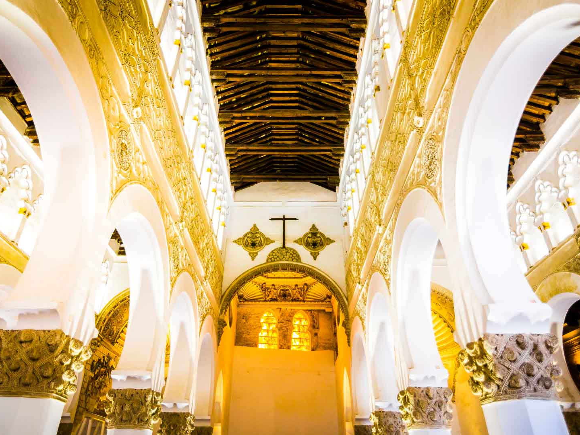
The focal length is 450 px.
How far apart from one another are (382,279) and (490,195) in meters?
3.27

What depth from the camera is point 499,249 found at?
3434mm

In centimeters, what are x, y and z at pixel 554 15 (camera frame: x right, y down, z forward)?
(159, -121, 272)

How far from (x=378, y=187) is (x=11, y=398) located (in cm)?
529

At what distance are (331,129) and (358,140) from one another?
1.93 metres

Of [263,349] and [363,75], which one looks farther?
[263,349]

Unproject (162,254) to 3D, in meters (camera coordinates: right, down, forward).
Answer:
(-1.55, 0.45, 5.47)

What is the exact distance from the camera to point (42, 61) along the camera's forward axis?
3201 mm

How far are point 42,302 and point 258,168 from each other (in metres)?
9.64

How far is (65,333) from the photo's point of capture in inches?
125

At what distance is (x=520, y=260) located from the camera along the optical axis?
7.08 metres

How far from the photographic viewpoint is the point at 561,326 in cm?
653

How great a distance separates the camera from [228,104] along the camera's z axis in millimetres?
10152

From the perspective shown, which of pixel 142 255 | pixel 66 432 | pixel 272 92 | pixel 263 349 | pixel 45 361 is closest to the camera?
pixel 45 361

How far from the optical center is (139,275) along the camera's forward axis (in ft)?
17.5

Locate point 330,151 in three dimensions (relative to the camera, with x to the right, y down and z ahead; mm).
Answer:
(968, -1592, 10923)

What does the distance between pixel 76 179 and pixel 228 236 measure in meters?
7.81

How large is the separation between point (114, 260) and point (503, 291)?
8559 millimetres

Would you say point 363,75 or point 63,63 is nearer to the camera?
point 63,63

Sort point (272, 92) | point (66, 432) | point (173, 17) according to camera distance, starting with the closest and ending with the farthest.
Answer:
point (173, 17) → point (66, 432) → point (272, 92)

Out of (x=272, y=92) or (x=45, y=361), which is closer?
(x=45, y=361)

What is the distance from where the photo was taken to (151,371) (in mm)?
5053

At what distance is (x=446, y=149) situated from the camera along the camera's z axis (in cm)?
387
